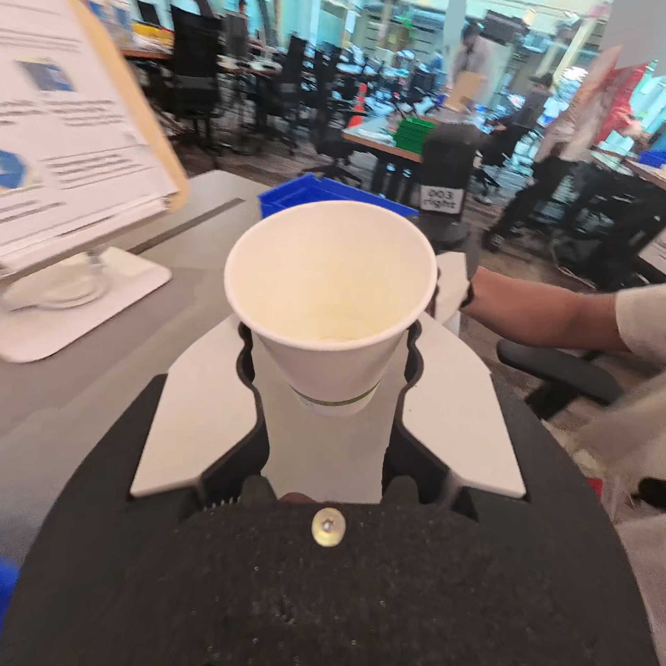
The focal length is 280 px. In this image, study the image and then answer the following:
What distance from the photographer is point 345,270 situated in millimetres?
154

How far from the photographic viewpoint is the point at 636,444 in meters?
0.380

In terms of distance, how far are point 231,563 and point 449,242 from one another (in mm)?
279

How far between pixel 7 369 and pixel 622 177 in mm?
3437

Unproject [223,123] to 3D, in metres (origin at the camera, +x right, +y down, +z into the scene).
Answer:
(-1.511, -2.899, 3.869)

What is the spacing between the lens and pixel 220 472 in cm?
6.3

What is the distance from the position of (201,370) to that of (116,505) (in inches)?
1.59

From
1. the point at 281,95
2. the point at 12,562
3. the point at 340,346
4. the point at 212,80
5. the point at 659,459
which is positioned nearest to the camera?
the point at 340,346

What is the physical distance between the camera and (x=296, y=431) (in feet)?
1.065

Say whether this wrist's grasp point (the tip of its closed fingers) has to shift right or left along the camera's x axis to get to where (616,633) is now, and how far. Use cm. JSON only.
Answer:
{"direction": "right", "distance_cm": 4.3}

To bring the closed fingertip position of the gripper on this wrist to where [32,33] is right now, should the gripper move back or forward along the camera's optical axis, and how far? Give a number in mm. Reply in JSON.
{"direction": "forward", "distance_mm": 134}

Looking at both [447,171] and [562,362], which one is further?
[562,362]

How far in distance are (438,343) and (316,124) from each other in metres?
2.994

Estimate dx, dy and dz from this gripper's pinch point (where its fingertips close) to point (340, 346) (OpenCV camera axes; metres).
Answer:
(0.004, 0.014, -0.050)

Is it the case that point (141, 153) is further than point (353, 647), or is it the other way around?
point (141, 153)

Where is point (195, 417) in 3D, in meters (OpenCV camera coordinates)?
(-0.036, 0.022, 0.073)

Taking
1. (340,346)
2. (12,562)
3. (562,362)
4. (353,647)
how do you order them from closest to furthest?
(353,647), (340,346), (12,562), (562,362)

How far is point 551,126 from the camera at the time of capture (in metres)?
2.428

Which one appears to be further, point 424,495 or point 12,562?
point 12,562

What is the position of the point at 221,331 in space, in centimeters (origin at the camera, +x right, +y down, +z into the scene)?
(-4.3, -0.1, 10.8)

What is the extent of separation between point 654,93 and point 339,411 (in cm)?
526.7

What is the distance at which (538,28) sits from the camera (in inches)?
155.02

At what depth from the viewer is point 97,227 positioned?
0.995 feet

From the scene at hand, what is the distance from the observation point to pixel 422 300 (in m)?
0.103

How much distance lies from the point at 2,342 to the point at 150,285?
0.175 metres

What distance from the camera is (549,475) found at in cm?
6.1

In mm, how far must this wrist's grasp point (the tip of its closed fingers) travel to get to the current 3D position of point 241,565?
110
